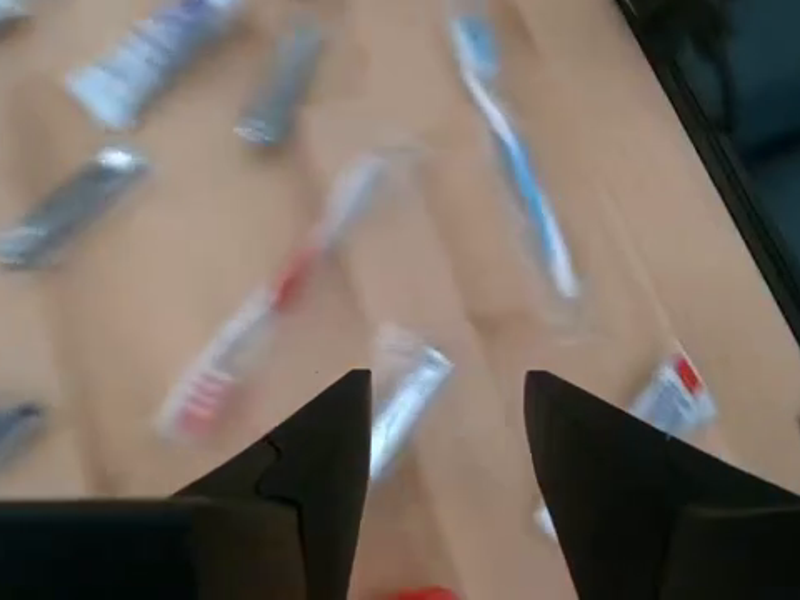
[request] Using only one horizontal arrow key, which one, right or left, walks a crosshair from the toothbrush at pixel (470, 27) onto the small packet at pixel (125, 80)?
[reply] left
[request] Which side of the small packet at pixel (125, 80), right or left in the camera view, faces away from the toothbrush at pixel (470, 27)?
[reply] left
